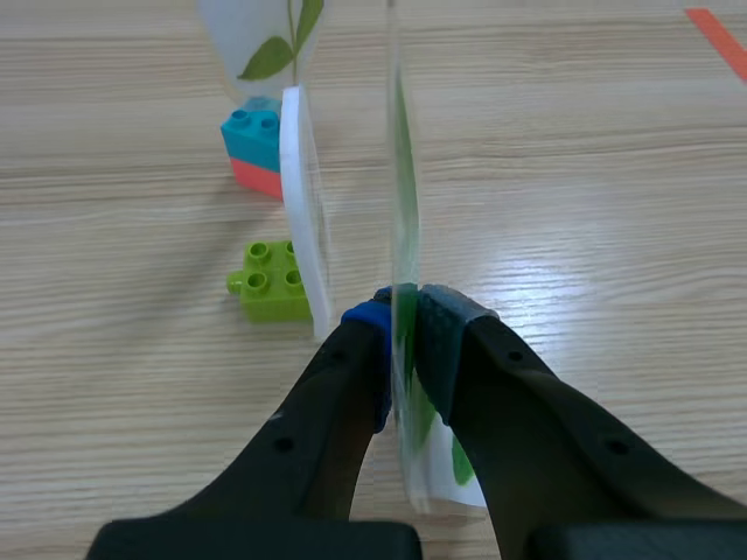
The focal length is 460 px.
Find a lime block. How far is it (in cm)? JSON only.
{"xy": [271, 281], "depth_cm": 19.7}
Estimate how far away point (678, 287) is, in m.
0.223
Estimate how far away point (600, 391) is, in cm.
19.4
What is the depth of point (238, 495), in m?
0.060
